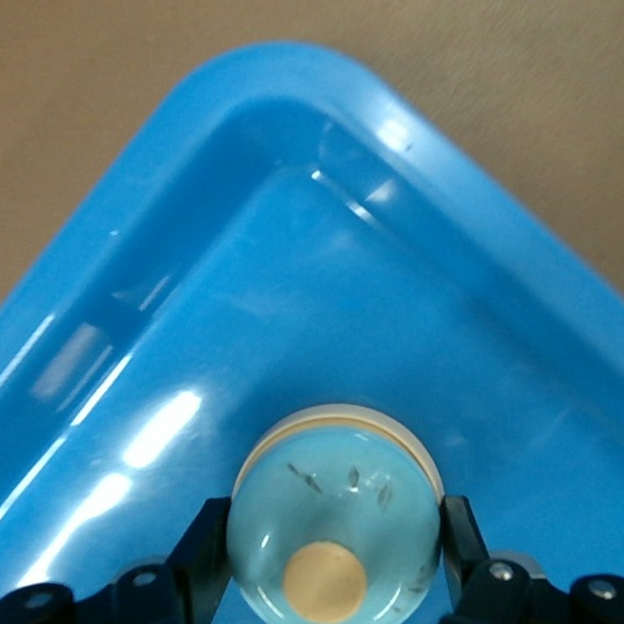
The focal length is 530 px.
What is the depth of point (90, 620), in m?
0.105
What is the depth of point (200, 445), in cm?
16.4
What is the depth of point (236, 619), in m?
0.171
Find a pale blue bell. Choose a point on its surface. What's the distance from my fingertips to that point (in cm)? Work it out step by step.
Where the fingertips would meet: pixel (335, 518), depth ≈ 16.4 cm
Pale blue bell: pixel (337, 513), depth ≈ 12.5 cm
Forward = object depth - fingertip depth = 12.5 - 16.4 = -3.9 cm
Right of the fingertips ≈ 0.3 cm
Down from the fingertips ≈ -1.5 cm
Straight-line distance = sqrt(forward^2 + right^2 + down^2) = sqrt((-3.9)^2 + 0.3^2 + (-1.5)^2) = 4.2 cm
